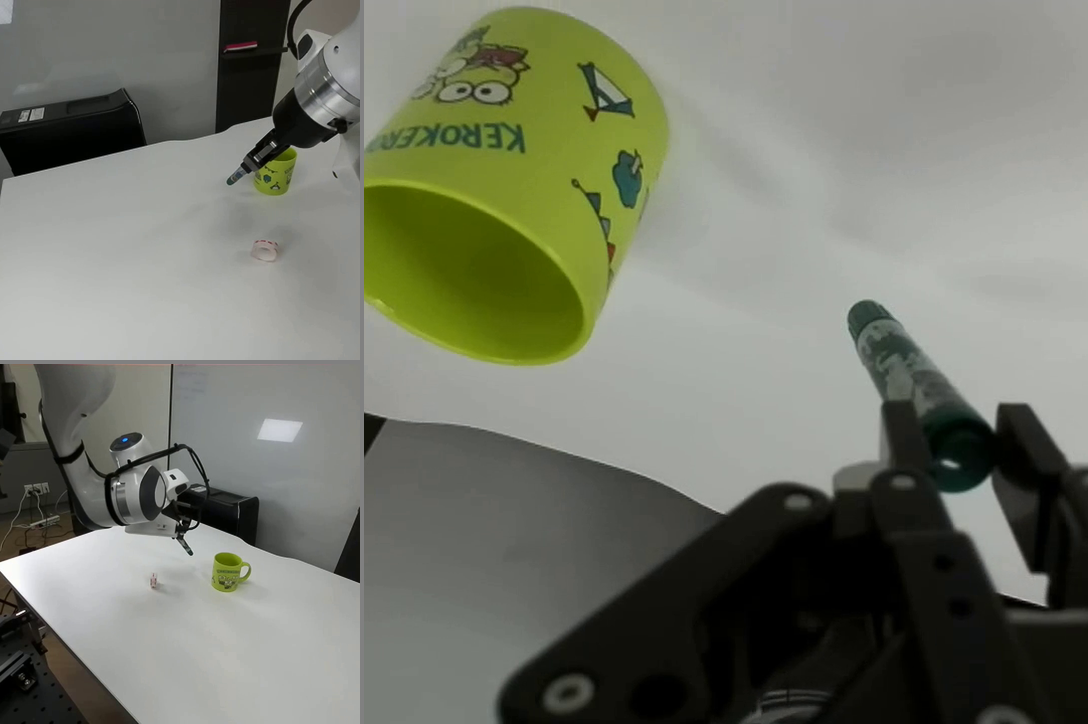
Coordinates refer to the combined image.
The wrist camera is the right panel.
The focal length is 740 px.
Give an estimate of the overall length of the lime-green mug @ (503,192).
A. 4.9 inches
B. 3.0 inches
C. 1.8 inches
A

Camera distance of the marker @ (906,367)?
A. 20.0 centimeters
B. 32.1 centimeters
A

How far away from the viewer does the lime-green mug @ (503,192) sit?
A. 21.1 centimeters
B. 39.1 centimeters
A

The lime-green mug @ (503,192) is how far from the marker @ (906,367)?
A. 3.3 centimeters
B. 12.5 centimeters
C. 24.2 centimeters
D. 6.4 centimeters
B

